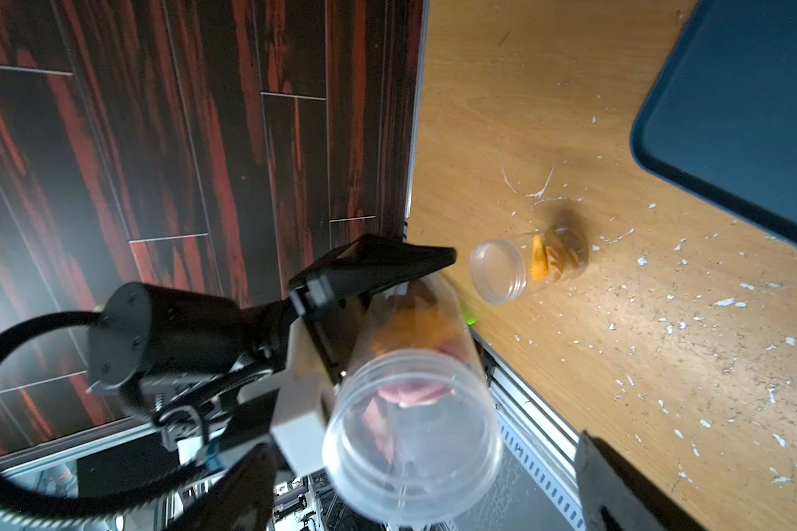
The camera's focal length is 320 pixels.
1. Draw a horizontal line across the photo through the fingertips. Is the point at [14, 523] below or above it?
below
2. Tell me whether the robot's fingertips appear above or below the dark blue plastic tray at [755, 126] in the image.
below
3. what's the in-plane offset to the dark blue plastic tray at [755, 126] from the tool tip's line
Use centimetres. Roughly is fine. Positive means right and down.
[+25, -7]
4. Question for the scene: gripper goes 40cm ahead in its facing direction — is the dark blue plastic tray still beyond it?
no
